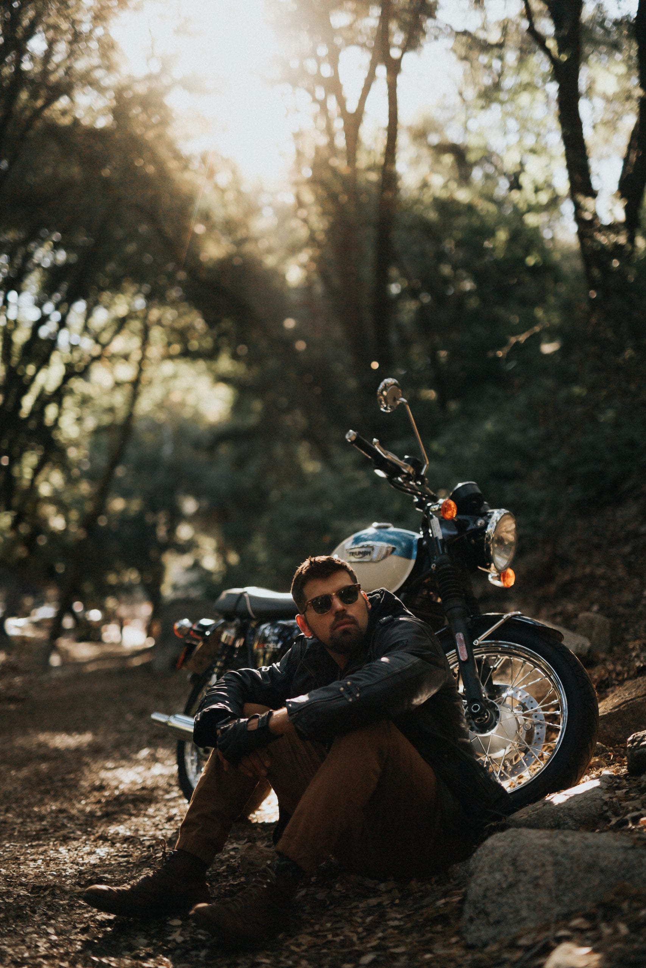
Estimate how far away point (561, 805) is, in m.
2.982
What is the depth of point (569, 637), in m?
5.156
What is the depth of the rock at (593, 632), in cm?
572.7
